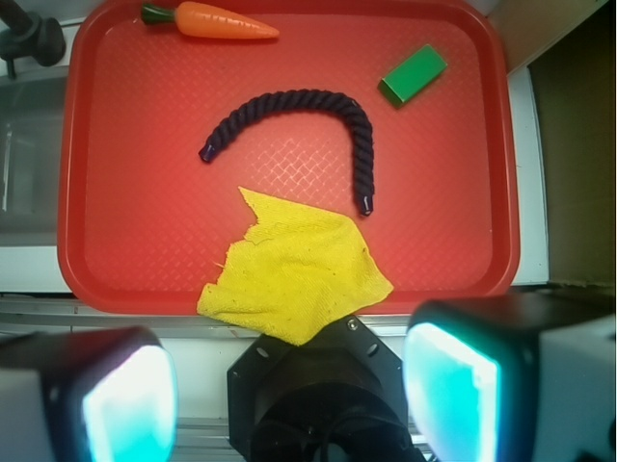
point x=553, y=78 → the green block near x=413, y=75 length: 13.5 centimeters
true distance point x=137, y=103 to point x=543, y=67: 38.1 centimeters
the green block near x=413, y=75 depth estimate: 27.4 centimeters
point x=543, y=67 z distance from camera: 27.6 centimeters
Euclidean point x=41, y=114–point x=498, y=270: 45.0 centimeters
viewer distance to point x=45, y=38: 26.1 centimeters
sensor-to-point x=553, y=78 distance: 26.7 centimeters
